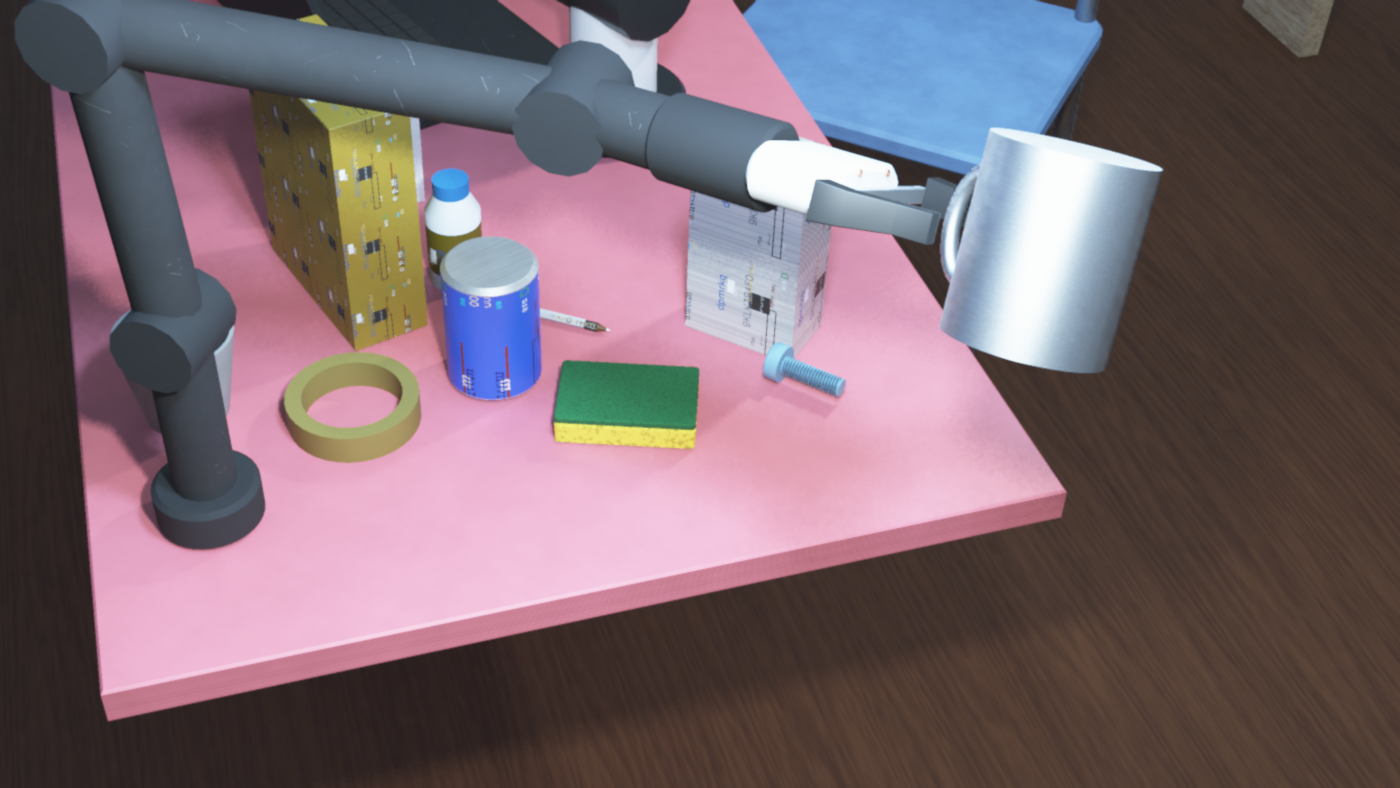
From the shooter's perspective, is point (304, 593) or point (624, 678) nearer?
point (304, 593)

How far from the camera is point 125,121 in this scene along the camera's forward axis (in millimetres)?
1036

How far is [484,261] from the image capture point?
1.33m

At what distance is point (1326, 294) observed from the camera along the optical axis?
2.67 meters

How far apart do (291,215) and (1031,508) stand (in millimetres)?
635

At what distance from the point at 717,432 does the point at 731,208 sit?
17.3 cm

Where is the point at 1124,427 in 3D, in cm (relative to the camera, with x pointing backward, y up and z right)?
(-242.4, -4.6, 58.4)

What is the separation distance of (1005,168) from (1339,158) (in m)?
2.29

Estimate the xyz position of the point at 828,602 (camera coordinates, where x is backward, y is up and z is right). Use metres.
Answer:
(-2.158, -0.256, 0.157)

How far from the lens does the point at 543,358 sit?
1.42 m

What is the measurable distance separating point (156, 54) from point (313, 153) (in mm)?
322

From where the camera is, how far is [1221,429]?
242.7cm

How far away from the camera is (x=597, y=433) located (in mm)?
1331

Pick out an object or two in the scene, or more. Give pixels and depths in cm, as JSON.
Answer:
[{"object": "can", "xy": [491, 317], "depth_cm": 131.6}]

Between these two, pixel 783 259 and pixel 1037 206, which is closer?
pixel 1037 206

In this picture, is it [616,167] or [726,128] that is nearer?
[726,128]

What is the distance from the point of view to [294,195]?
140.5cm

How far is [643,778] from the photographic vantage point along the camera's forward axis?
1.95 meters
